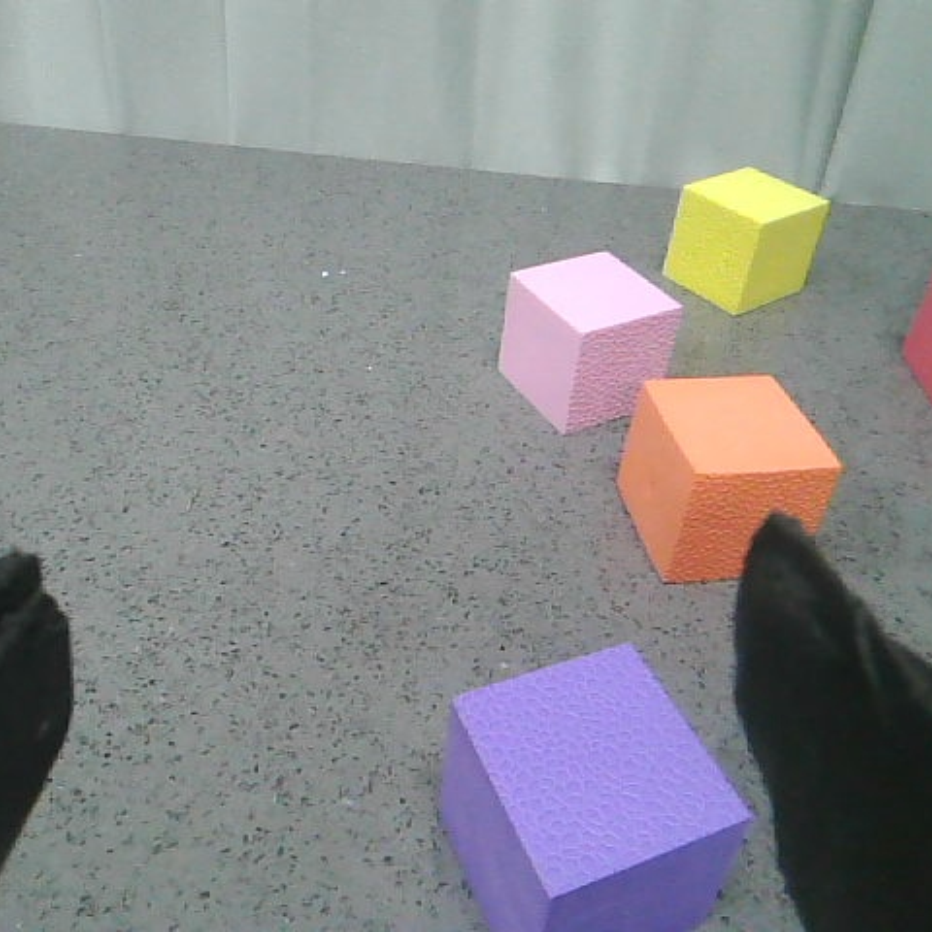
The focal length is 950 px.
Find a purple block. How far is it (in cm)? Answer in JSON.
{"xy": [593, 820], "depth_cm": 24.3}
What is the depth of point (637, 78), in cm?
67.9
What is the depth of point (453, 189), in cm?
69.5
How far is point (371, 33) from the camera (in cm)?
67.8
